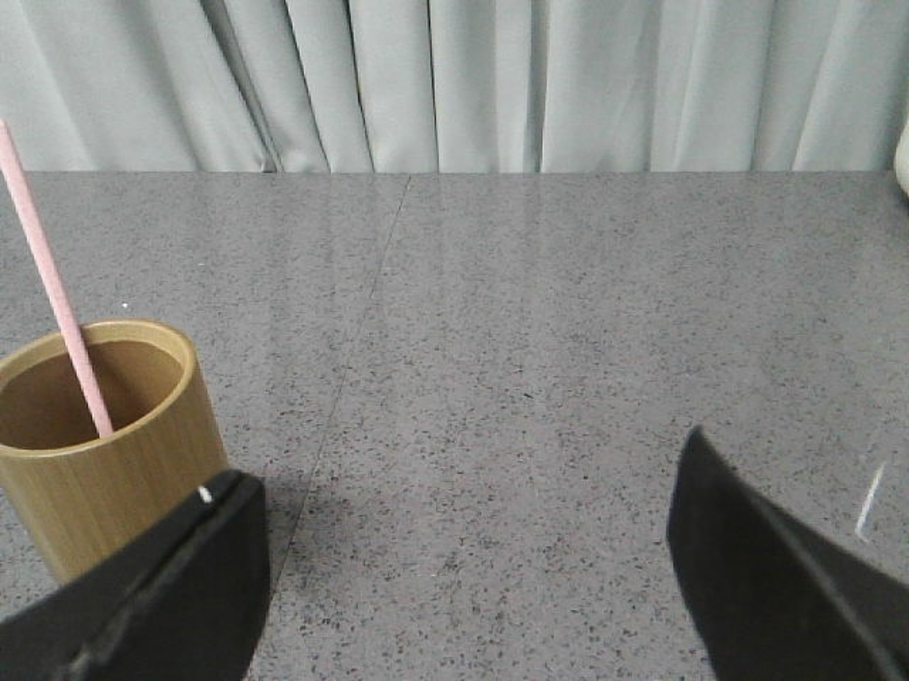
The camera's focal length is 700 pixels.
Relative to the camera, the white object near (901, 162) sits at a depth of 24.8 in.
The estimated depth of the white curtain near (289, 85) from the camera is 27.8 in.
